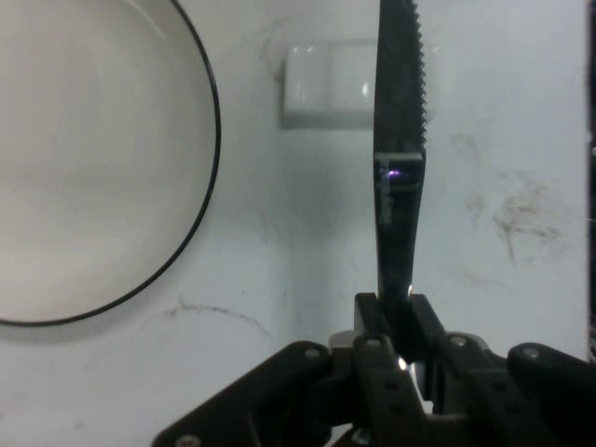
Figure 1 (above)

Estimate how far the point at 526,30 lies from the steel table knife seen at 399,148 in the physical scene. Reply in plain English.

Straight-line distance, the steel table knife seen at 399,148 to the point at 526,30: 6 inches.

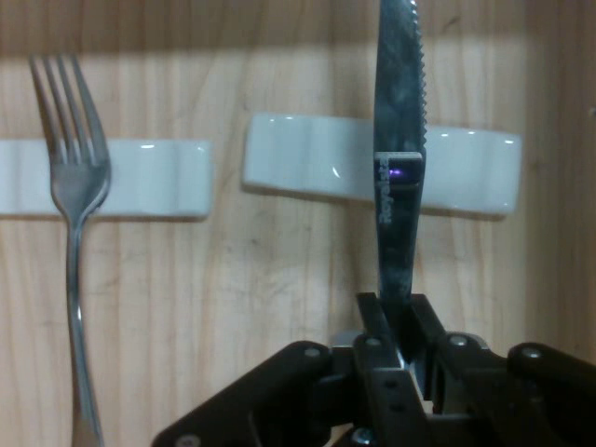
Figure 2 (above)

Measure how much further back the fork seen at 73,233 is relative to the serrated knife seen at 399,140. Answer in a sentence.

The depth of the fork seen at 73,233 minus the depth of the serrated knife seen at 399,140 comes out to 4 inches.

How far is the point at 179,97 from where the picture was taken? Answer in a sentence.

Looking through the camera, the point at 179,97 is about 10 inches away.

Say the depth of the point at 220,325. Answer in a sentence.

The estimated depth of the point at 220,325 from the camera is 10 inches.

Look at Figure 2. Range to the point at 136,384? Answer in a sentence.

Along the camera's viewing axis, the point at 136,384 is 11 inches out.

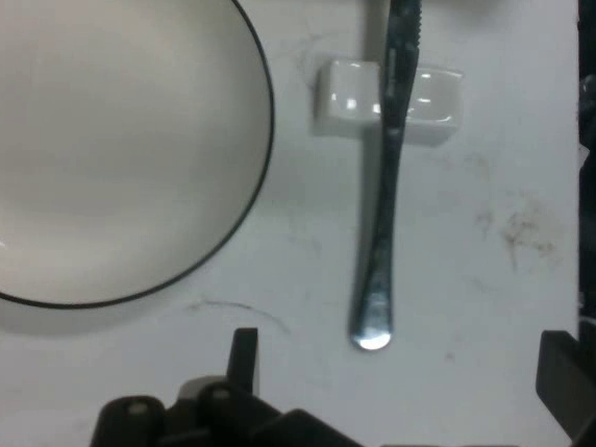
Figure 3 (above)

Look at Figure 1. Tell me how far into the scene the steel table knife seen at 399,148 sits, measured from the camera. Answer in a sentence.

The depth of the steel table knife seen at 399,148 is 6 inches.

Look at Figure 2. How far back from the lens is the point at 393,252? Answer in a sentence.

Looking through the camera, the point at 393,252 is about 7 inches away.

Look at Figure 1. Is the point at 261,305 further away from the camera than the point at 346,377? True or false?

True

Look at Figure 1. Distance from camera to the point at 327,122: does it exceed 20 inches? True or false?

False

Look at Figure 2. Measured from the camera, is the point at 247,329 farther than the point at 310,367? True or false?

True

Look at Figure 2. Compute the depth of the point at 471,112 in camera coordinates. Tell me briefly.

The point at 471,112 is at a depth of 10 inches.

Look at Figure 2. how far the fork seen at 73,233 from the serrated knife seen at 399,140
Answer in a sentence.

The direct distance between the fork seen at 73,233 and the serrated knife seen at 399,140 works out to 7 inches.

